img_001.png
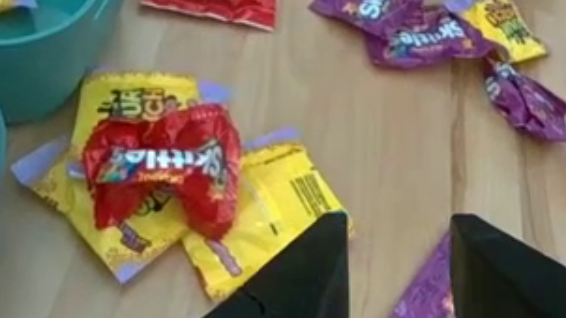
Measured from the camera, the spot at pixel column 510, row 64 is 16.0 inches away.
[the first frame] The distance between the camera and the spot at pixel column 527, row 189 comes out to 14.6 inches.
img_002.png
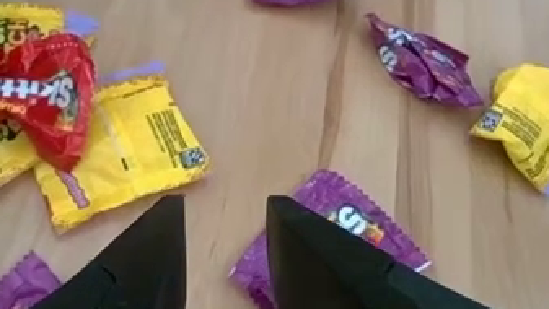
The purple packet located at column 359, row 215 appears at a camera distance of 11.2 inches.
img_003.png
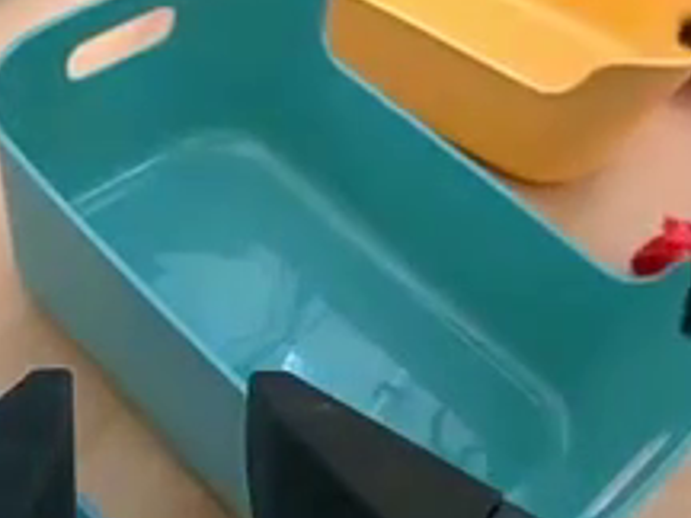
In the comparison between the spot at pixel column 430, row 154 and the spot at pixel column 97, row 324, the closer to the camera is the spot at pixel column 97, row 324.
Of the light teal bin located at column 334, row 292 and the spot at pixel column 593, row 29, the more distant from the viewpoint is the spot at pixel column 593, row 29.
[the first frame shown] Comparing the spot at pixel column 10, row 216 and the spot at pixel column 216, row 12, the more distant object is the spot at pixel column 216, row 12.
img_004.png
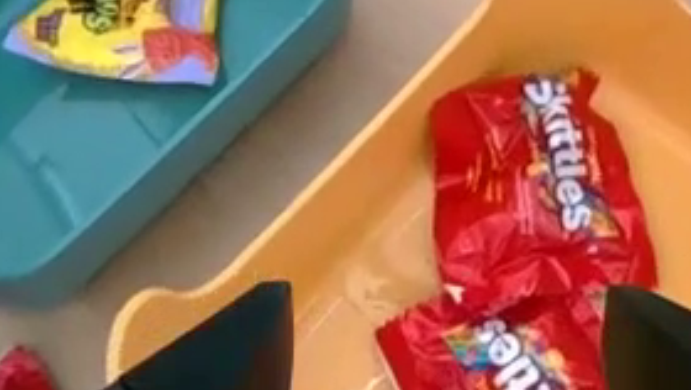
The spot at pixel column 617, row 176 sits 10.5 inches from the camera.
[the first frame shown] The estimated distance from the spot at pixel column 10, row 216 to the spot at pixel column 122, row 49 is 4.5 inches.
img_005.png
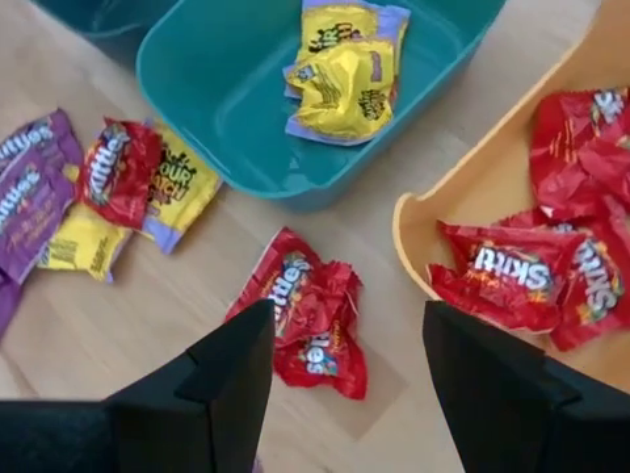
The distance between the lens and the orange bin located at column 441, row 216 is 10.3 inches.
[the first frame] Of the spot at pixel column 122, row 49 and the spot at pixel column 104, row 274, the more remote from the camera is the spot at pixel column 122, row 49.
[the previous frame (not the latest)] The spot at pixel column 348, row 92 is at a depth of 11.9 inches.
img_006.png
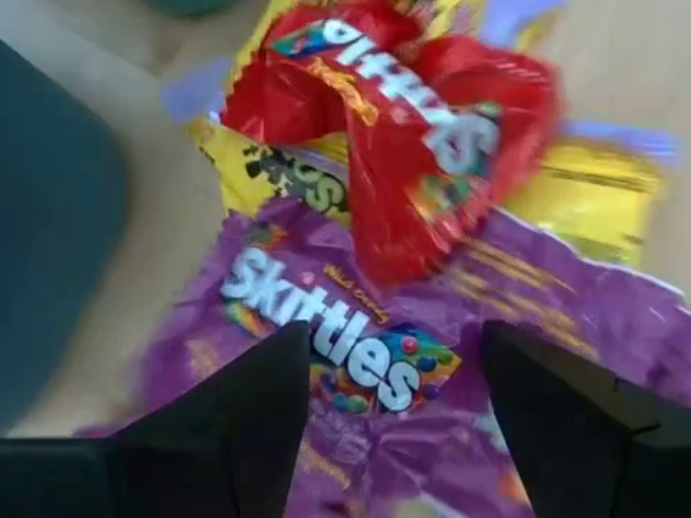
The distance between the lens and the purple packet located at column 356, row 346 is 4.2 inches.
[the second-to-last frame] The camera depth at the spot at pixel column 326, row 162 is 11.6 inches.
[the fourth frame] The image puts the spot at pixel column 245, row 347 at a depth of 3.2 inches.
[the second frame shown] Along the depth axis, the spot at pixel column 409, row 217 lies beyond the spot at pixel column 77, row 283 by 9.6 inches.
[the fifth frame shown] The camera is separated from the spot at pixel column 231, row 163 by 11.7 inches.
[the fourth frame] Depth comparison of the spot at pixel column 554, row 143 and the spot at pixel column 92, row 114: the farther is the spot at pixel column 92, row 114.
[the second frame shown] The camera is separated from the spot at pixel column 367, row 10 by 14.6 inches.
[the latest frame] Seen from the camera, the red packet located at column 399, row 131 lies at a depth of 3.8 inches.
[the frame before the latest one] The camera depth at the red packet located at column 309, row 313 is 9.8 inches.
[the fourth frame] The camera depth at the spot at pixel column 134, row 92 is 12.1 inches.
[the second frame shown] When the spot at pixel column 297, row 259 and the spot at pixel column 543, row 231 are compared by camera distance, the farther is the spot at pixel column 543, row 231.
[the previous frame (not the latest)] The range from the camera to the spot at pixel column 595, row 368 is 9.2 inches.
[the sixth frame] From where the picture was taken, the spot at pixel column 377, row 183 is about 4.0 inches away.
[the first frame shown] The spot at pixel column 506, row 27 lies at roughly 16.6 inches from the camera.
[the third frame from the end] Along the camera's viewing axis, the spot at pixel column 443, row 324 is 10.1 inches out.
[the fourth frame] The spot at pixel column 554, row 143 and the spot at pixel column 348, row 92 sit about 3.2 inches from each other.
